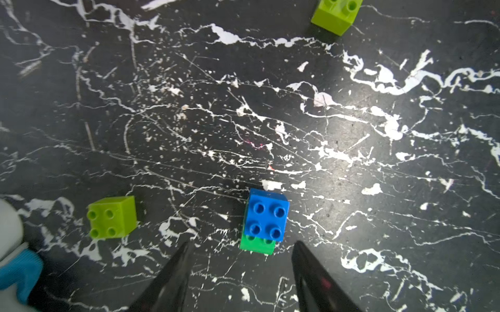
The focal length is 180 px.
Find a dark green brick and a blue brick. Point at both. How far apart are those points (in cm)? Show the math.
Dark green brick: at (257, 244), depth ≈ 15.9 cm
Blue brick: at (267, 214), depth ≈ 13.9 cm
Difference across the image ≈ 3.2 cm
Depth difference = 15.9 - 13.9 = 2.0 cm
Total distance = √(difference across the image² + depth difference²) = √(3.2² + 2.0²) = 3.8 cm
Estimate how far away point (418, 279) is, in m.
0.180
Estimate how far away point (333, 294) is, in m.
0.062
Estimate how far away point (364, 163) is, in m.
0.172
